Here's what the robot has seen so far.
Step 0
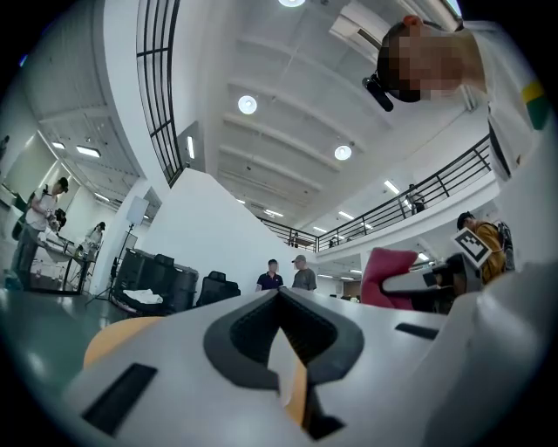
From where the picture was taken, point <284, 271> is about 346cm away.
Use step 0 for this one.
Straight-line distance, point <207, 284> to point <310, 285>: 186cm.
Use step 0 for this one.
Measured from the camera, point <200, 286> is 232cm away.
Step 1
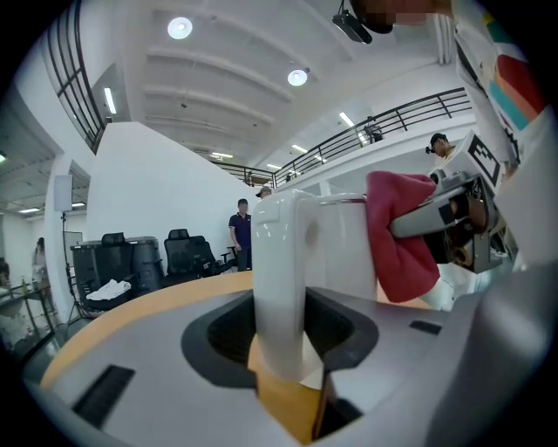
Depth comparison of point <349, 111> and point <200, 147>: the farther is point <200, 147>.
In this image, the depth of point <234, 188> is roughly 313cm.
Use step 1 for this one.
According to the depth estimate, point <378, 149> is 253cm from the camera.
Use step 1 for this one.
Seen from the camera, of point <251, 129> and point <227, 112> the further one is point <251, 129>.
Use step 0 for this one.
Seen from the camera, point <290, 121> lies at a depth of 407cm.
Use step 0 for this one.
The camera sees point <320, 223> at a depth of 807cm.
